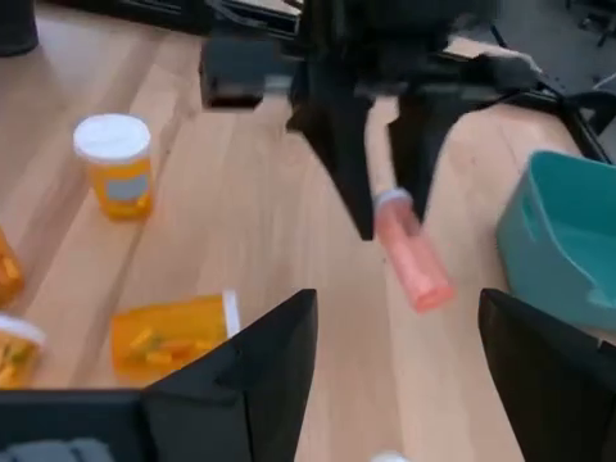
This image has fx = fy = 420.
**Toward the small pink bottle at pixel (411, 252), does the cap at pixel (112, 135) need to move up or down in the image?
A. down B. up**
A. down

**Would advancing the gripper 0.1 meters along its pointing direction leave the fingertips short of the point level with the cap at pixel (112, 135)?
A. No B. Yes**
B. Yes

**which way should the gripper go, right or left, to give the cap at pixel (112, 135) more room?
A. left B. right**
B. right

